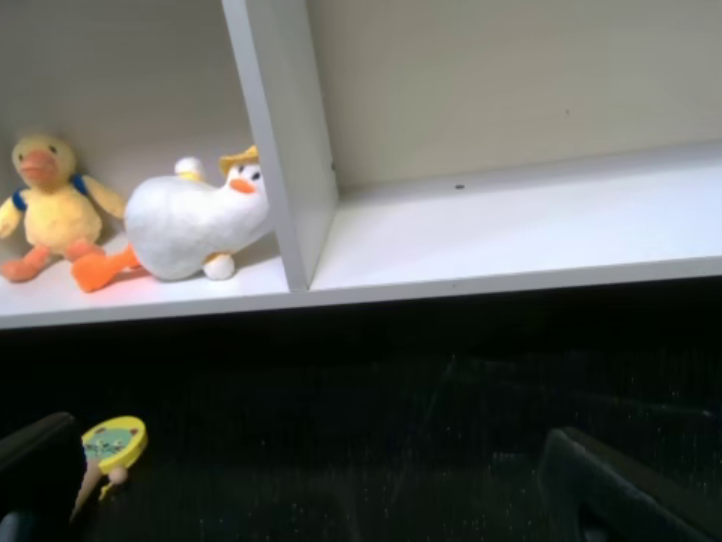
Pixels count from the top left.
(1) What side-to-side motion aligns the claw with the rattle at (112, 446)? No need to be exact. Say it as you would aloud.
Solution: Left fourteen centimetres.
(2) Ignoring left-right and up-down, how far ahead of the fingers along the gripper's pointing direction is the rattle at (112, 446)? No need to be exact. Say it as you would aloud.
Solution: Sixteen centimetres.
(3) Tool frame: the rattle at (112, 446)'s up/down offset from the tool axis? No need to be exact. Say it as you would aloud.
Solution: Down nineteen centimetres.
